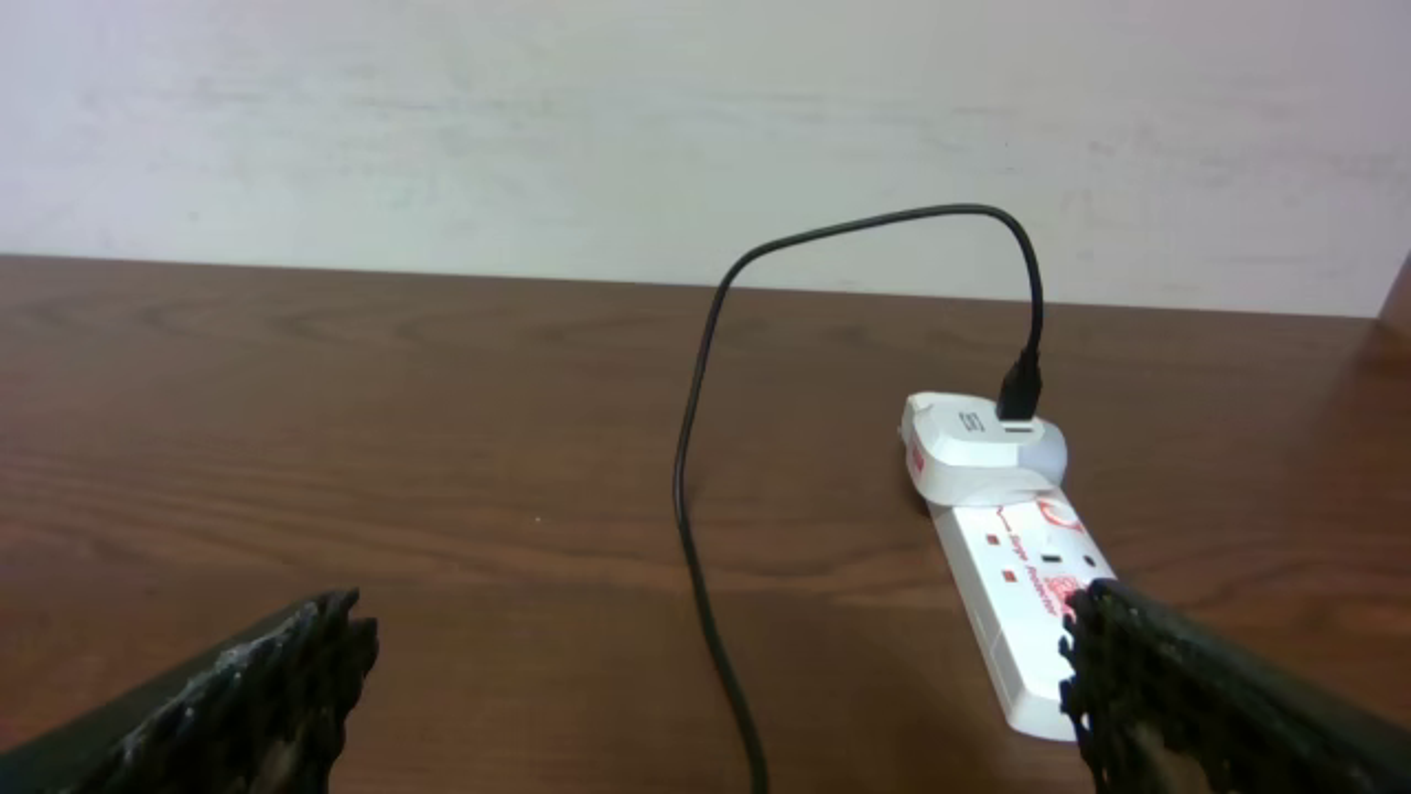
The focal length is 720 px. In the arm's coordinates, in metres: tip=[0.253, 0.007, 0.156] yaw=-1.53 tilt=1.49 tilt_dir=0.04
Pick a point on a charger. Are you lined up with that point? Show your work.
Charger: at (966, 451)
Where the gripper would land, going straight down: below the image
Error right in the image ≈ 0.120 m
Error up in the image ≈ 0.203 m
Image right, in the arm's axes = (cos(yaw), sin(yaw)) = (cos(-1.53), sin(-1.53)) = (0.041, -0.999)
Image up, in the arm's axes = (-sin(yaw), cos(yaw)) = (0.999, 0.041)
Move = error right × image right + error up × image up = 0.120 × (0.041, -0.999) + 0.203 × (0.999, 0.041) = (0.208, -0.112) m
Goal = tip + move = (0.253, 0.007) + (0.208, -0.112) = (0.461, -0.105) m
Distance to move = √(0.208² + (-0.112)²) = 0.236 m
Lined up (within 0.02 m)? 0.236 ≥ 0.02, so no
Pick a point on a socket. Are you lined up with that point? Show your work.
Socket: at (1026, 596)
Where the gripper would land, going straight down: below the image
Error right in the image ≈ 0.133 m
Error up in the image ≈ 0.147 m
Image right, in the arm's axes = (cos(yaw), sin(yaw)) = (cos(-1.53), sin(-1.53)) = (0.041, -0.999)
Image up, in the arm's axes = (-sin(yaw), cos(yaw)) = (0.999, 0.041)
Move = error right × image right + error up × image up = 0.133 × (0.041, -0.999) + 0.147 × (0.999, 0.041) = (0.152, -0.127) m
Goal = tip + move = (0.253, 0.007) + (0.152, -0.127) = (0.405, -0.120) m
Distance to move = √(0.152² + (-0.127)²) = 0.198 m
Lined up (within 0.02 m)? 0.198 ≥ 0.02, so no
